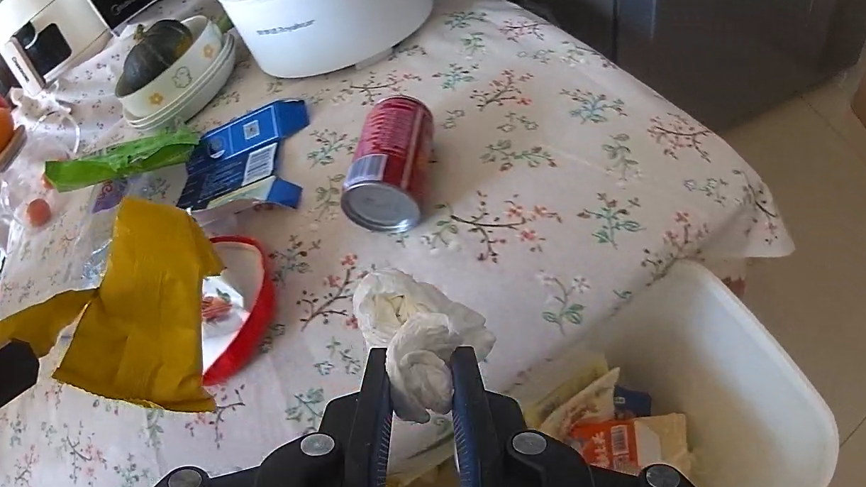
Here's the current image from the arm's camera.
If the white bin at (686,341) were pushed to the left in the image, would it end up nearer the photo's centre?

yes

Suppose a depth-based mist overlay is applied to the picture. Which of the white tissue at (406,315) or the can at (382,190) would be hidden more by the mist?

the can

